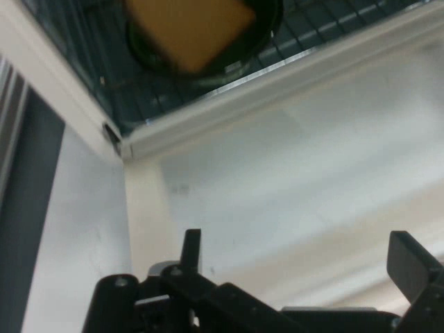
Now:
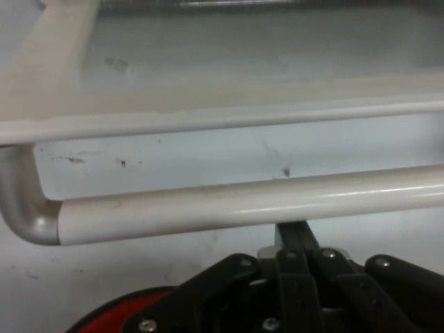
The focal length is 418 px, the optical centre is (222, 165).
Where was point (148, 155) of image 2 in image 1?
[230, 260]
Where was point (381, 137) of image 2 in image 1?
[417, 181]
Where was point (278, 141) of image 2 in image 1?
[331, 213]
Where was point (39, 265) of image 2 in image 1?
out of view
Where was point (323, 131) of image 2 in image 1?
[366, 192]
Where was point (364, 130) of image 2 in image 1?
[400, 180]
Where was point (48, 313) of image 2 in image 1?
out of view
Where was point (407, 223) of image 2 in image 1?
out of view
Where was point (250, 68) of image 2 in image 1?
[285, 156]
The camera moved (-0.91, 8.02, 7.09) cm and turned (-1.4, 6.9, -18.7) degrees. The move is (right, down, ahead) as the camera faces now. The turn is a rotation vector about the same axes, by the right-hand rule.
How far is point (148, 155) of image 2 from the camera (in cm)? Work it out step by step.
Match in image 1: (230, 260)
Lens distortion: small
Without the rotation = (230, 260) rotated by (1.4, -6.9, 18.7) degrees = (151, 240)
Disparity in y = 240 − 155 = 85 px
Pixels from centre = 240 − 165 = 75 px
Depth = (focal length × move down − pixels from centre × move ahead) / disparity = (418 × 8.02 − 75 × 7.09) / 85 = (3352.36 − 531.75) / 85 = 2820.61 / 85 = 33.2 cm
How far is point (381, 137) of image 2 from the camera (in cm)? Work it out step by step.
Match in image 1: (417, 181)
Lens distortion: small
Without the rotation = (417, 181) rotated by (1.4, -6.9, 18.7) degrees = (346, 221)
Disparity in y = 221 − 137 = 84 px
Pixels from centre = 221 − 165 = 56 px
Depth = (focal length × move down − pixels from centre × move ahead) / disparity = (418 × 8.02 − 56 × 7.09) / 84 = (3352.36 − 397.04) / 84 = 2955.32 / 84 = 35.2 cm
